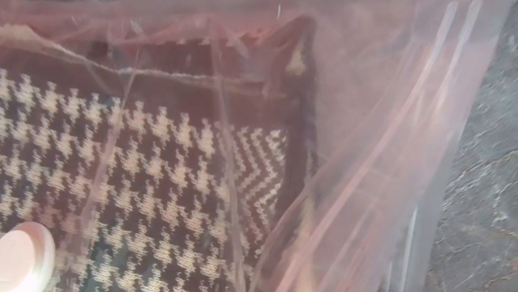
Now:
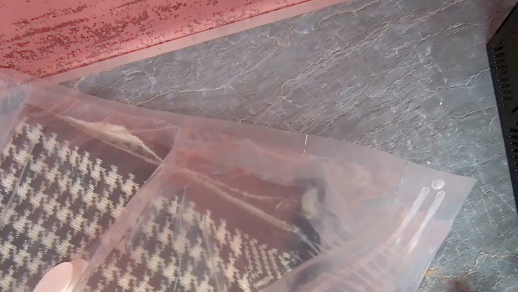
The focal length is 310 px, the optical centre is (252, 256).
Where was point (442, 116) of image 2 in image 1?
out of view
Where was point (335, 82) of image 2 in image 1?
out of view
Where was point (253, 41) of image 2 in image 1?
out of view
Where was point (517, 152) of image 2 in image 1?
out of view
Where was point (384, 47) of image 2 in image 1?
out of view
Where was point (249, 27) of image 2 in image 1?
out of view
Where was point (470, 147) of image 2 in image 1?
out of view
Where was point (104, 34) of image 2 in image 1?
out of view
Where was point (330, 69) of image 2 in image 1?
out of view
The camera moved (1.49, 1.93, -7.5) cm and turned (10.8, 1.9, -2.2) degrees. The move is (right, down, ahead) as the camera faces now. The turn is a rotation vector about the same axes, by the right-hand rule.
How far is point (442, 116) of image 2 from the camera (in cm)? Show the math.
Same point in image 1: out of view, so can't triangulate
Depth by eye: about 31.2 cm
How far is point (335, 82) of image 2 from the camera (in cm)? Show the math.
Same point in image 1: out of view, so can't triangulate
Depth by eye: about 33.1 cm
